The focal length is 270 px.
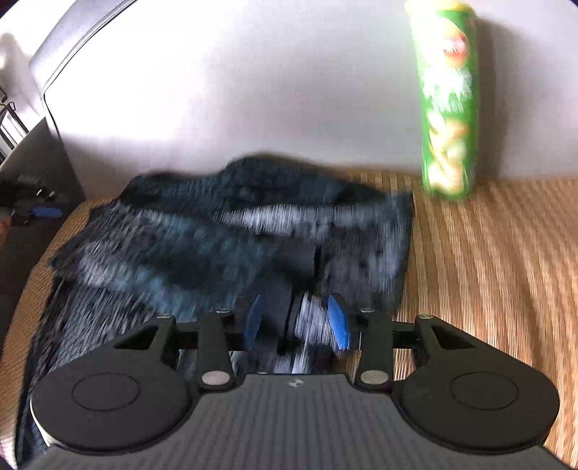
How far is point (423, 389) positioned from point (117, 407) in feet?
0.23

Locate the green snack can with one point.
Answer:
(448, 101)

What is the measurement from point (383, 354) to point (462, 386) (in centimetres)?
2.5

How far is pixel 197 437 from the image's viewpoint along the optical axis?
0.04m

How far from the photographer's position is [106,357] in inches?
2.23

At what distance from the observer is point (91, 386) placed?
45mm

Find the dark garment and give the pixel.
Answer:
(231,231)

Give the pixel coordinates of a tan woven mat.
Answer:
(488, 271)

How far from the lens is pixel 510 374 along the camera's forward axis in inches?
1.86

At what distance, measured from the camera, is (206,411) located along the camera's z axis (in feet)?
0.15

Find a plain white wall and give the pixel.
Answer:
[253,72]

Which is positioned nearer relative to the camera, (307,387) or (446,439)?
(446,439)

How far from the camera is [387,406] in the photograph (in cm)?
4.8

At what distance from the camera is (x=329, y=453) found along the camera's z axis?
0.04 m

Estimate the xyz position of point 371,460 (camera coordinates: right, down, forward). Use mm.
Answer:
(13, 37, 35)

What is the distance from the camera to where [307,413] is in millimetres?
48

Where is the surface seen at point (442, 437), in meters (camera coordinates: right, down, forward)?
(0.028, 0.037, 0.036)

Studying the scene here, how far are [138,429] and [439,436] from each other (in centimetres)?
5.9

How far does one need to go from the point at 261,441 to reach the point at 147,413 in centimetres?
2.5

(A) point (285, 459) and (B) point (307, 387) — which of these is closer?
(A) point (285, 459)
